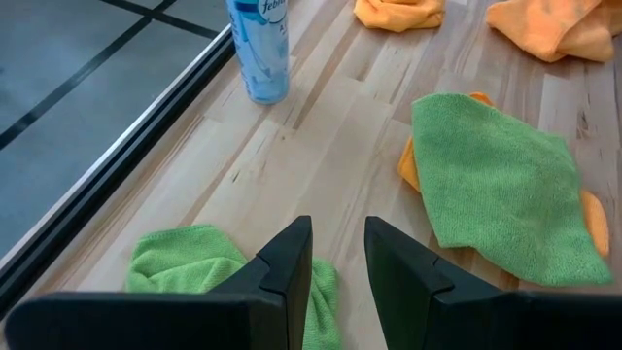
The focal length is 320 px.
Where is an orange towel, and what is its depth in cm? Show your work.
Location: (392, 15)
Edges: (357, 16), (442, 16)
Span in pixels = 442 - 357 = 85 px
Real span: about 13.1 cm
Depth = focal length * real span / span in pixels = 320 * 13.1 / 85 = 49.3 cm
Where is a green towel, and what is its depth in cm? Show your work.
Location: (500, 180)
Edges: (472, 98), (530, 280)
Span in pixels = sqrt((530 - 472)^2 + (280 - 98)^2) = 191 px
Real span: about 17.4 cm
Depth = focal length * real span / span in pixels = 320 * 17.4 / 191 = 29.2 cm
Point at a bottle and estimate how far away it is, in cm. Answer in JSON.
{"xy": [258, 16], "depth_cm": 29.4}
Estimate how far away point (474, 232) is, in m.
0.271
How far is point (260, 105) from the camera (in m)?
0.399
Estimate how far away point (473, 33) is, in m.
0.477
